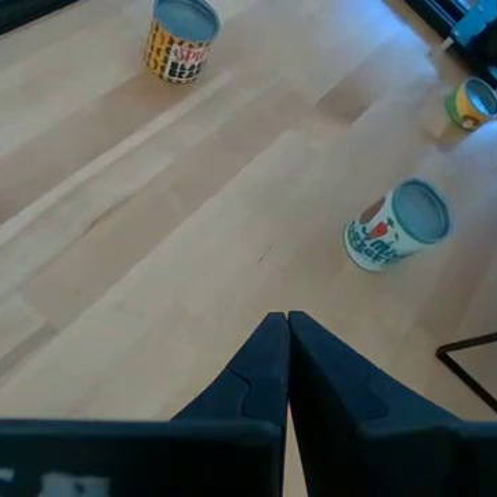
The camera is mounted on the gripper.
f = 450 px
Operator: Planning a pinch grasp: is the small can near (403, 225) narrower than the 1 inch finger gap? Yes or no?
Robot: no
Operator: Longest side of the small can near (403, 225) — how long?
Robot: 4.0 inches
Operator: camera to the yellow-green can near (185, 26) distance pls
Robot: 16.4 inches
